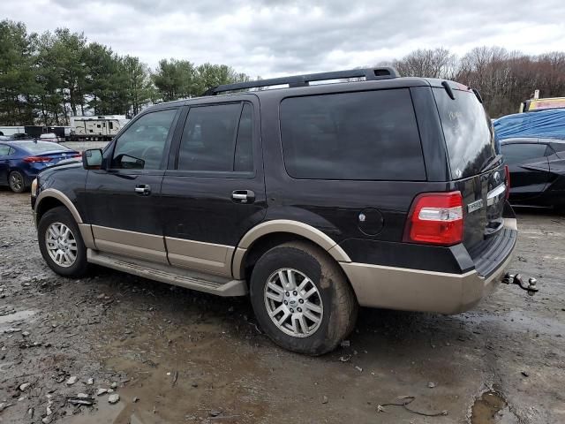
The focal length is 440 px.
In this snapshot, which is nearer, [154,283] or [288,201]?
[288,201]

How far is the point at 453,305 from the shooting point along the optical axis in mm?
2686

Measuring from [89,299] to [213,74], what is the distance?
73.6 metres

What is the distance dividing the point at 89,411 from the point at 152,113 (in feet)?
8.52

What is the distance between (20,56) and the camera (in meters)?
44.4

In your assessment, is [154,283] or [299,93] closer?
[299,93]

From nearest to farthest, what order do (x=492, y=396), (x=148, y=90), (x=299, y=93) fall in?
(x=492, y=396) < (x=299, y=93) < (x=148, y=90)

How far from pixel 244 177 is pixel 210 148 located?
1.61 ft

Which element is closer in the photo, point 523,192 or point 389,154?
point 389,154

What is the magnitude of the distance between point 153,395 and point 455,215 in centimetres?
221

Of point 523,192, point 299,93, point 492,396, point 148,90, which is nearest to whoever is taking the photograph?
point 492,396

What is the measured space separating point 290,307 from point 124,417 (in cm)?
129

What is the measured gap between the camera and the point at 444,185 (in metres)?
2.62

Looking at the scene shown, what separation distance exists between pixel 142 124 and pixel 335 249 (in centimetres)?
237

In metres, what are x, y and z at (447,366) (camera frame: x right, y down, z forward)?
(1.16, 1.08, 3.10)

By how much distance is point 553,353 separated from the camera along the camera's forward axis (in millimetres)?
3217

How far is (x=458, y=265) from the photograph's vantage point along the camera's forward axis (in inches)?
103

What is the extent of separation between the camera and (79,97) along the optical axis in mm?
54250

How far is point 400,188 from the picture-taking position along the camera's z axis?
8.87ft

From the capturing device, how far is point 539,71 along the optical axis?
258ft

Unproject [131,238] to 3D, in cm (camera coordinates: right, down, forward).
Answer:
(-141, 25, 412)

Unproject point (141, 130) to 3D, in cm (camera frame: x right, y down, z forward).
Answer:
(-134, -78, 420)

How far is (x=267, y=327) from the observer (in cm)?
337
